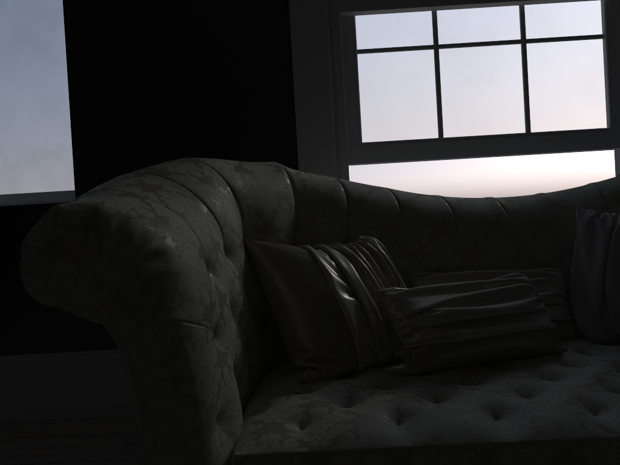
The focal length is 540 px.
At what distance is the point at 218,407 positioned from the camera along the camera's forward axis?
43.9 inches

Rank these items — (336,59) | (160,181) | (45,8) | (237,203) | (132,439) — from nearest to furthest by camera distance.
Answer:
(160,181), (237,203), (132,439), (336,59), (45,8)

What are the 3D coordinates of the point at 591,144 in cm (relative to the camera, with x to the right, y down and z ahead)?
(137, -48, 261)

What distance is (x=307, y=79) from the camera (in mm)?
2539

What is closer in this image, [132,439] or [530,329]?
[530,329]

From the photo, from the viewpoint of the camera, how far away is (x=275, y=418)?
3.94 feet

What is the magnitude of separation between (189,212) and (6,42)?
2.43 m

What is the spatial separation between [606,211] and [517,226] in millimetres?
337

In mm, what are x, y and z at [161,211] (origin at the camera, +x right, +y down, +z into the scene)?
(-334, -72, 1207)

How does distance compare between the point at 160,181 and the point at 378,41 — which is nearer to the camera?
the point at 160,181

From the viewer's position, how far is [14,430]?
8.38 ft

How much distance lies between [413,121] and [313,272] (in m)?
1.35

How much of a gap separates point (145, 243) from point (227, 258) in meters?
0.48

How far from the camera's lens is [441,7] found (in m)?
2.57

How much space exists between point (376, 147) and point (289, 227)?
0.96 metres

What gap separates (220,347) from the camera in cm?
122

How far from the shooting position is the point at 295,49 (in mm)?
2539

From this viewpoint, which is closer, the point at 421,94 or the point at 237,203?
the point at 237,203

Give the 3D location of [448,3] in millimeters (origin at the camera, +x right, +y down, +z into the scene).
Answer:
(661, -1139, 2555)

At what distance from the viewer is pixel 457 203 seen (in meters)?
2.09

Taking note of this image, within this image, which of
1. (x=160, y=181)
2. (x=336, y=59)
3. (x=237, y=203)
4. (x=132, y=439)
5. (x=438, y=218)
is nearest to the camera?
(x=160, y=181)

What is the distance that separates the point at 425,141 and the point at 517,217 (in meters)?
0.74

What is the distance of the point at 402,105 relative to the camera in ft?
8.68
